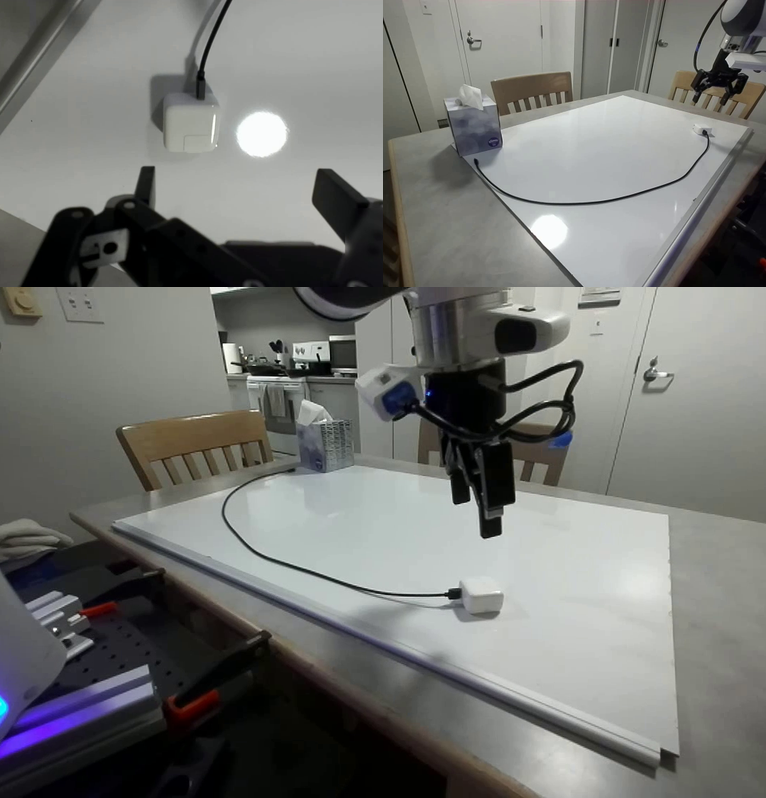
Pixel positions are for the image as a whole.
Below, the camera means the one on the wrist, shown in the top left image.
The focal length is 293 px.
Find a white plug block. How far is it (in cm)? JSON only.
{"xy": [191, 123], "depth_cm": 23.7}
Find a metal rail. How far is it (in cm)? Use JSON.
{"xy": [19, 84], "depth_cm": 24.3}
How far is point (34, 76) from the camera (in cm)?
24.1
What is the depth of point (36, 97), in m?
0.249
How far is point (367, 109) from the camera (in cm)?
27.2
